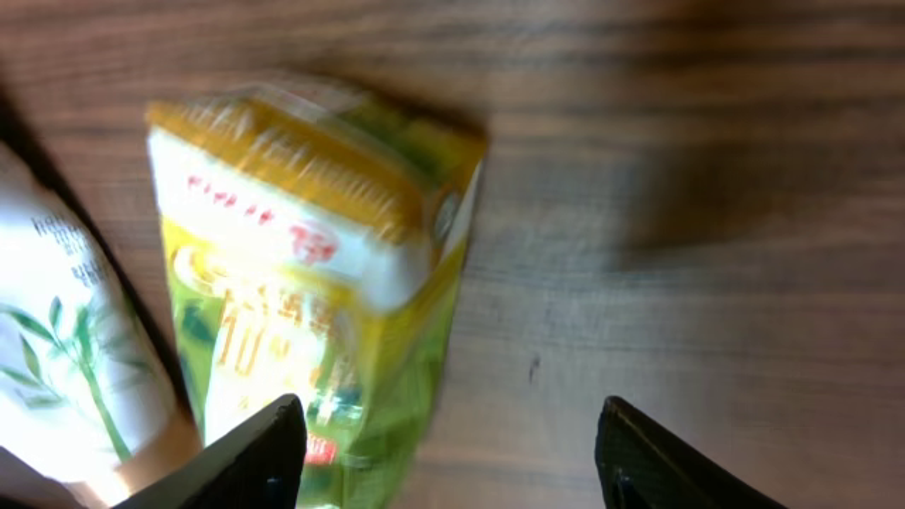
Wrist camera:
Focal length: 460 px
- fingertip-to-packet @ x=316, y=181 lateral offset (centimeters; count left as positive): 2.4
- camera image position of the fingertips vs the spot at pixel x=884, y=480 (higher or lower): higher
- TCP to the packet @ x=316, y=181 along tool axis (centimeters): 1.0
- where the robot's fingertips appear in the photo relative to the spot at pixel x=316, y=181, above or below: below
